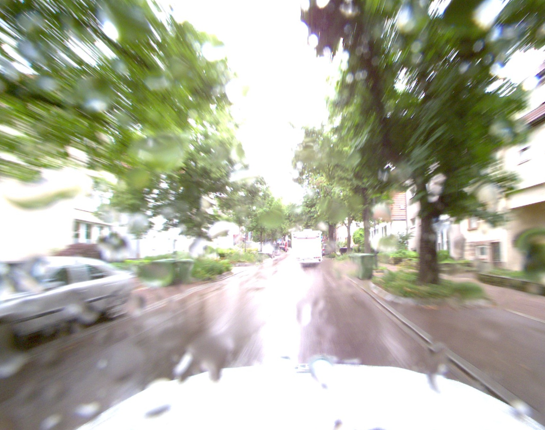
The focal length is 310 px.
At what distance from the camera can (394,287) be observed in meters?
7.87

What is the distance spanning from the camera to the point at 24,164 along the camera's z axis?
789 cm

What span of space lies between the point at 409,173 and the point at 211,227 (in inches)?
489

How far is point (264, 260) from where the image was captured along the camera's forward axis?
35197 mm

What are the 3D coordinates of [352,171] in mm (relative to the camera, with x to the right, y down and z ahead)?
(2833, -1456, 10810)

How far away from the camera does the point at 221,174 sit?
46.4 ft

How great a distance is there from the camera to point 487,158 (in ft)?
28.2

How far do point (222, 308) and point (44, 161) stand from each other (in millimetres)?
5509

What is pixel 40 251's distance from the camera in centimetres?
1614

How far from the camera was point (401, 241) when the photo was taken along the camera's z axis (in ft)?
82.9

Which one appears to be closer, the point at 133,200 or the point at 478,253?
the point at 133,200

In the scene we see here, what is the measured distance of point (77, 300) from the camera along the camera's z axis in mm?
6075

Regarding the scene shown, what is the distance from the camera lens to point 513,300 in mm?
6927

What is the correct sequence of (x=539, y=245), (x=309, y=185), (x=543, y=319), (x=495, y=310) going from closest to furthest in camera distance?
(x=543, y=319) → (x=495, y=310) → (x=539, y=245) → (x=309, y=185)

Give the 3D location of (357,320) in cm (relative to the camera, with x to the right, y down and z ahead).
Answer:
(172, 209, 598)

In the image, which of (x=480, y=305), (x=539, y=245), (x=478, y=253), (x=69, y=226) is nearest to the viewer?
(x=480, y=305)

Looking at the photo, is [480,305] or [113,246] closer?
[480,305]

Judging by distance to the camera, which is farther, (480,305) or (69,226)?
(69,226)

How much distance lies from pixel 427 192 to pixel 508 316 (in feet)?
11.1

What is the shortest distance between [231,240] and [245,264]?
30913mm

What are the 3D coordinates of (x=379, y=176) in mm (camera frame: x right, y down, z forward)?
(3417, -1174, 9728)

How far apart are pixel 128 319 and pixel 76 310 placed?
140 centimetres

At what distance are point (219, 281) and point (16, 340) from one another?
1006cm
